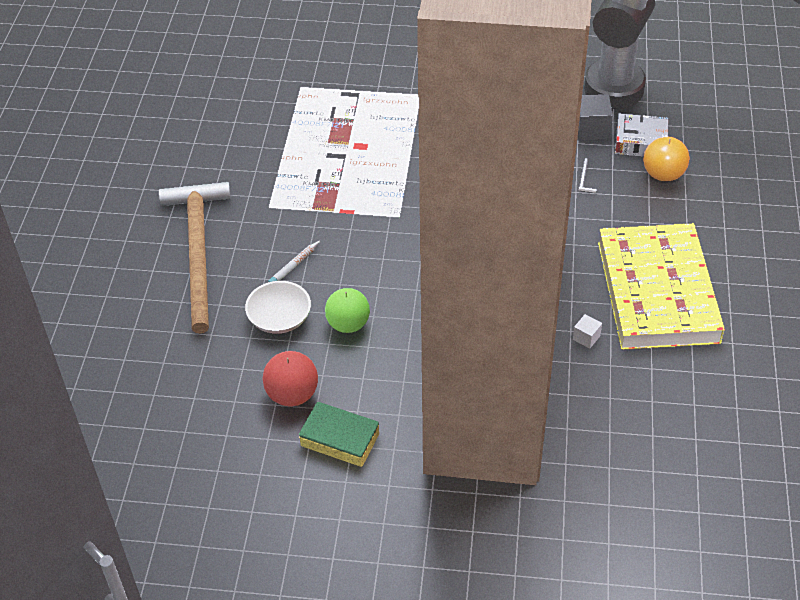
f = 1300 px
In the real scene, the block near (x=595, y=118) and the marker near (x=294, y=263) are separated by 56 centimeters, point to point.
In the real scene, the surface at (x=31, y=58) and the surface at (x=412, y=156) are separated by 73 centimeters, point to point.
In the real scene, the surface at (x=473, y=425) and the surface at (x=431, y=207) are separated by 39 centimeters, point to point.
